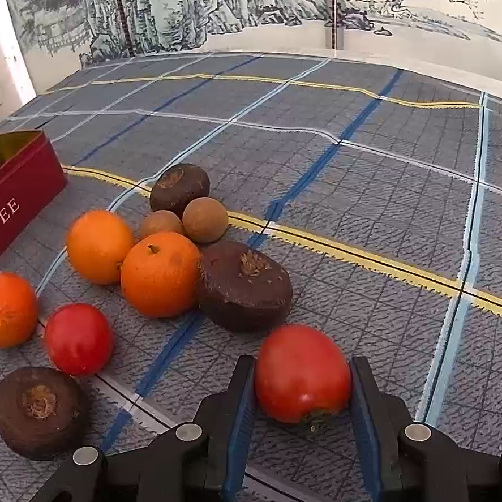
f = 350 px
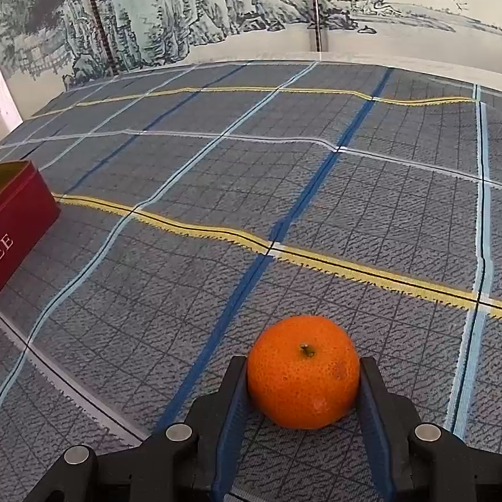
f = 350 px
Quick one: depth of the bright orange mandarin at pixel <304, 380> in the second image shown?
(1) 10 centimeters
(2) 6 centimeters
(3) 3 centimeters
(1)
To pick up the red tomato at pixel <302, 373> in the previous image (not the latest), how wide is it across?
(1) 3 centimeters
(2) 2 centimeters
(1)
